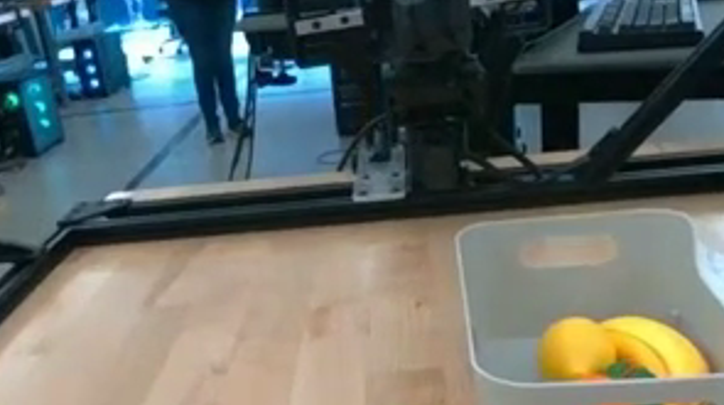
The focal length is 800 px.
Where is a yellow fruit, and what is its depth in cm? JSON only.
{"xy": [573, 347], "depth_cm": 43.6}
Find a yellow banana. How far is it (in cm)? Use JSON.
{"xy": [671, 357], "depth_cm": 42.1}
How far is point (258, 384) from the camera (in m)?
0.515
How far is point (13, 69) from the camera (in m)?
5.200
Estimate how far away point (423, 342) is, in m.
0.542
